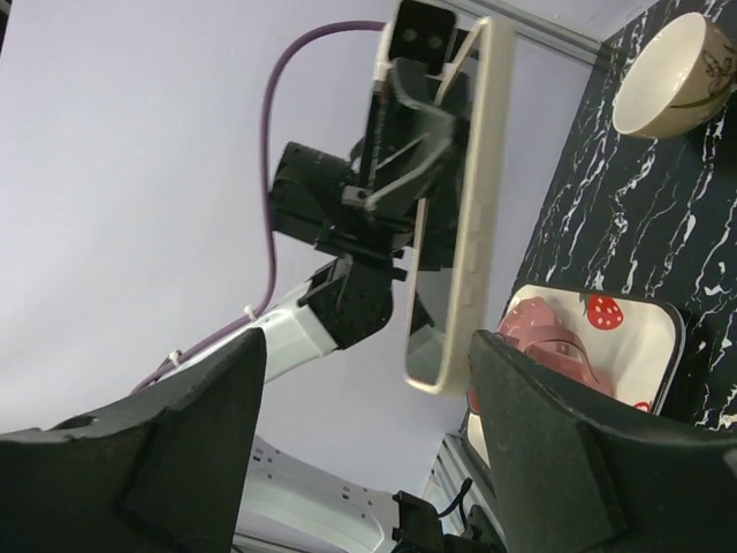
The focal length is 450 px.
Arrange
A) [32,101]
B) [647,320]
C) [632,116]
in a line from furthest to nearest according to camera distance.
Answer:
[32,101] → [632,116] → [647,320]

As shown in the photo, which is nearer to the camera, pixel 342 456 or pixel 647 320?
pixel 647 320

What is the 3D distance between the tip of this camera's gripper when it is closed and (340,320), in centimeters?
22.7

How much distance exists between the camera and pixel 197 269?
30.90 inches

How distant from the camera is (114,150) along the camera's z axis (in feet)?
2.497

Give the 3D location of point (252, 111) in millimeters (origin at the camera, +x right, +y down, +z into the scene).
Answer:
(-205, -290, 767)

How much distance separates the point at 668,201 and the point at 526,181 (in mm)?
349

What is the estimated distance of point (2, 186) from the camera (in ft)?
2.486

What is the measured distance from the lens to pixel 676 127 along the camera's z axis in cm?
43.3

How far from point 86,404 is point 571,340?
31.87 inches

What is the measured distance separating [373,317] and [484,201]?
22.0 centimetres

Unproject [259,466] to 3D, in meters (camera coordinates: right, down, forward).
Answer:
(-0.116, 0.189, 0.459)

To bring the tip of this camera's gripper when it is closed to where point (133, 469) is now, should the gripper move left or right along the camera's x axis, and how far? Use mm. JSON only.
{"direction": "left", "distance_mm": 35}

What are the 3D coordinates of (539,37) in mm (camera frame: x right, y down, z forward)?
(286, -419, 767)

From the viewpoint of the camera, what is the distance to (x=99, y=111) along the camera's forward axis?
75.5cm

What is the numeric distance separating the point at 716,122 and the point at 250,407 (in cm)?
51.3

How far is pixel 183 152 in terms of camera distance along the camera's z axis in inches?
30.19

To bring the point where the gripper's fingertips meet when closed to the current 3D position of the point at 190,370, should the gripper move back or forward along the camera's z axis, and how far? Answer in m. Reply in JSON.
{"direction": "back", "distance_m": 0.042}

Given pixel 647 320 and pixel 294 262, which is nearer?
pixel 647 320

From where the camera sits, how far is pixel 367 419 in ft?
2.703

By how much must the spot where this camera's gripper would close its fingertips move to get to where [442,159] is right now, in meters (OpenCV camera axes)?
(0.032, -0.072, 0.046)

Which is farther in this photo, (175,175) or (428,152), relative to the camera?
(175,175)

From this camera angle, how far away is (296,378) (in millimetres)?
811

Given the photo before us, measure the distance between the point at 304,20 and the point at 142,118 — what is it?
1.055ft

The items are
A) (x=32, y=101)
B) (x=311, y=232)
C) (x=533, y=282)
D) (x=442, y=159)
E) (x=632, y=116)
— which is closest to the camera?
(x=442, y=159)

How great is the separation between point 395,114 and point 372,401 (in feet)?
2.101

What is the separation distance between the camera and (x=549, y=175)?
77.4cm
